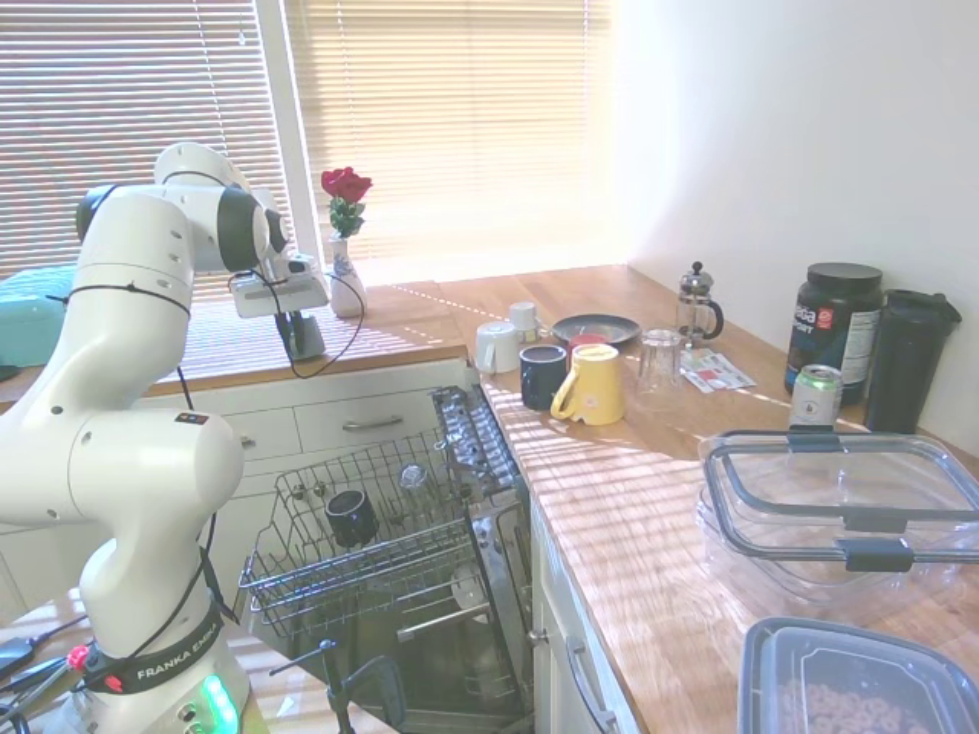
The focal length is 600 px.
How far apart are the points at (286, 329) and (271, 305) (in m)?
0.062
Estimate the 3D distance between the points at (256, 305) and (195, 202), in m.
0.570
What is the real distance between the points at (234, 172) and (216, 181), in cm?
6.1
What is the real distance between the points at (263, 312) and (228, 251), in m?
0.563
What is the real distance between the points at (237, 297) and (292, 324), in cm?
12.3
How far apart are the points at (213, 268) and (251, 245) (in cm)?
6.2
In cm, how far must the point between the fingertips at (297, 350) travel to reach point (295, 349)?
0.6
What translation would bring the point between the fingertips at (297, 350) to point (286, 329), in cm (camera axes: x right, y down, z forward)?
-1.3, -4.5, -3.0
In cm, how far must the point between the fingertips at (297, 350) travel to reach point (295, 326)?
6.2
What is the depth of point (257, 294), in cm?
126.2
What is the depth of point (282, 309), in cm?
127.2
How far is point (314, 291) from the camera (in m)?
1.255
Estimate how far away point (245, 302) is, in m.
1.266
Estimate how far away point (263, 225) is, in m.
0.764
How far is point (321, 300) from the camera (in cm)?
126.2
